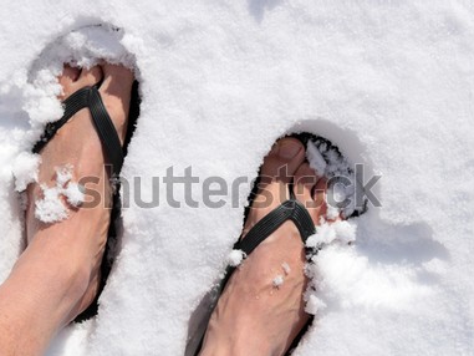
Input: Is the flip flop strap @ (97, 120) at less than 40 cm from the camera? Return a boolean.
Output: False
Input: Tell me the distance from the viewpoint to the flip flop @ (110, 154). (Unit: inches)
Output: 33.7 in
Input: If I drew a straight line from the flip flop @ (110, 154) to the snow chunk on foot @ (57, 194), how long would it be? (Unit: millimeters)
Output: 61 mm
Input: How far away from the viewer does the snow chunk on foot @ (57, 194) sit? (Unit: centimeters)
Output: 84.1 cm
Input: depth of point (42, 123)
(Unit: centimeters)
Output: 85.3 cm
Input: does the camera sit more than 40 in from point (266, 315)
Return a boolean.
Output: False
